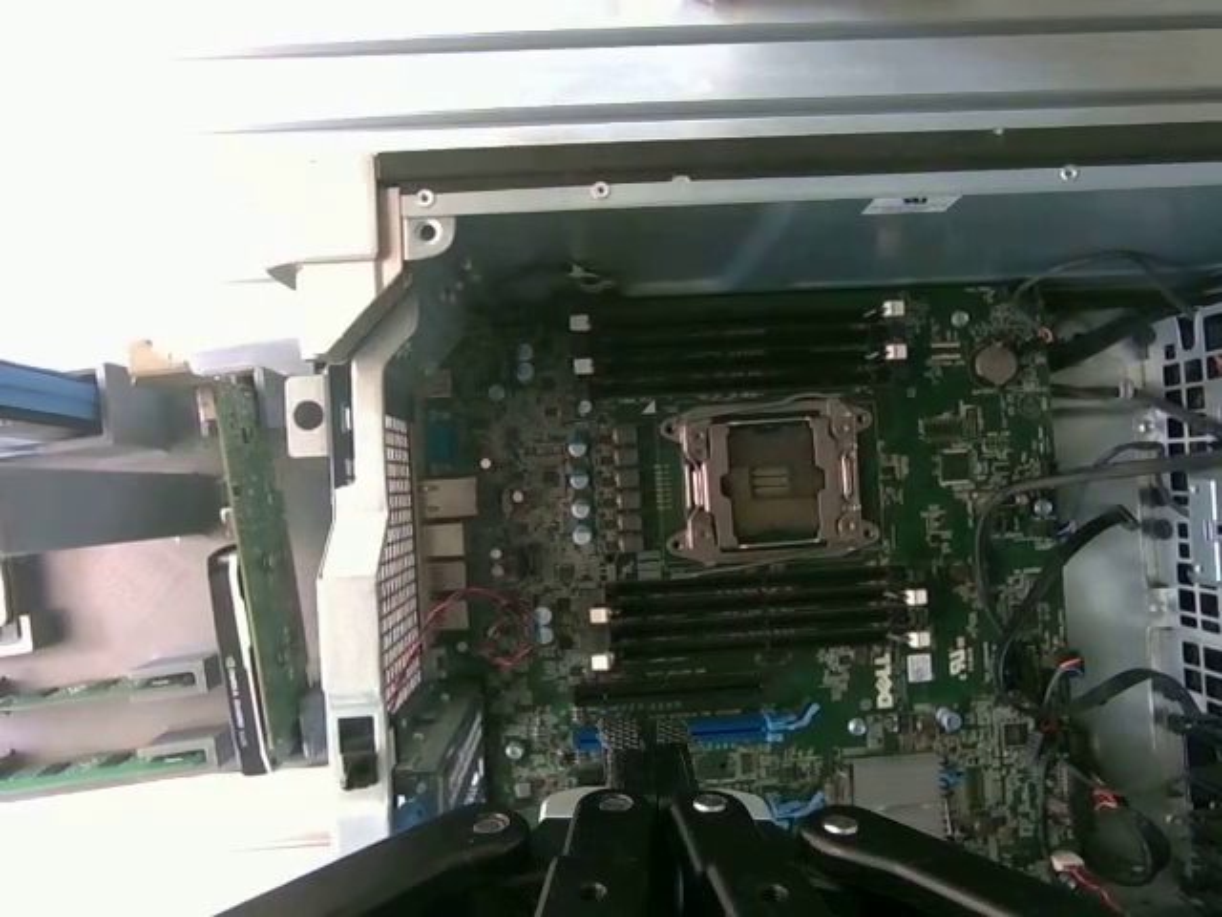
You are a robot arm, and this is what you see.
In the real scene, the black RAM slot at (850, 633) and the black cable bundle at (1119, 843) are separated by 16.8 cm, point to point.
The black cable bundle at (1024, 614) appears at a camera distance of 34.7 cm.
